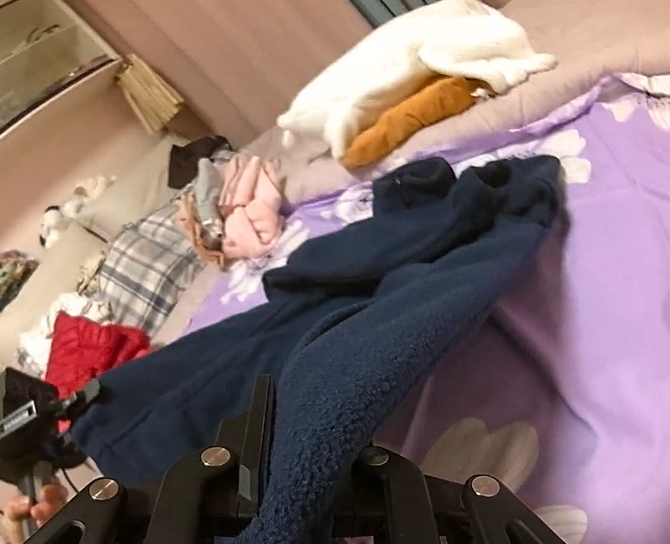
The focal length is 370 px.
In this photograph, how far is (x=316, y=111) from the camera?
0.706 m

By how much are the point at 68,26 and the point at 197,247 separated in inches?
67.01

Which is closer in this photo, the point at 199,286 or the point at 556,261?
the point at 556,261

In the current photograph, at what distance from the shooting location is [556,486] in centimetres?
17.1

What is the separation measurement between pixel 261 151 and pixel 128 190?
627 mm

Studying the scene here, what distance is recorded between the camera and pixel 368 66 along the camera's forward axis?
635 millimetres

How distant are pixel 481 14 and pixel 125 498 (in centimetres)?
85.3

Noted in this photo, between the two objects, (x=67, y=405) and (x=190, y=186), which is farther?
(x=190, y=186)

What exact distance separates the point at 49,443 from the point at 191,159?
1525 mm

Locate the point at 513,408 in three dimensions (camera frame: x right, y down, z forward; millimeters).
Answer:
(136, 98, 236)

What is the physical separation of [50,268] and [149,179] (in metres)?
0.608

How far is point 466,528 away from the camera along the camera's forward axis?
57 mm

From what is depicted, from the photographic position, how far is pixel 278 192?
887 millimetres

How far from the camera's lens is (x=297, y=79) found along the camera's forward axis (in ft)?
4.728

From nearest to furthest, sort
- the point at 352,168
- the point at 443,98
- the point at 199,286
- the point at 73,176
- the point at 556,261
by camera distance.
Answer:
the point at 556,261 < the point at 443,98 < the point at 352,168 < the point at 199,286 < the point at 73,176

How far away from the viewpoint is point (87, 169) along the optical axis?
1.439 metres

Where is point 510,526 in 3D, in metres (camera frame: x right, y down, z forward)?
(0.036, 0.047, 0.052)

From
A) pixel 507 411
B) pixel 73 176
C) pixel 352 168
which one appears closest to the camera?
pixel 507 411

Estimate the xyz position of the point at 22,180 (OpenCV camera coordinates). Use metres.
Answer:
(-1.410, -0.458, 1.187)

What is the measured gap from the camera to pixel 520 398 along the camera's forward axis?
0.238m

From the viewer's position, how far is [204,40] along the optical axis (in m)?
1.374

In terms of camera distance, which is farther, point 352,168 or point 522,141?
point 352,168

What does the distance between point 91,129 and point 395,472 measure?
2042 millimetres
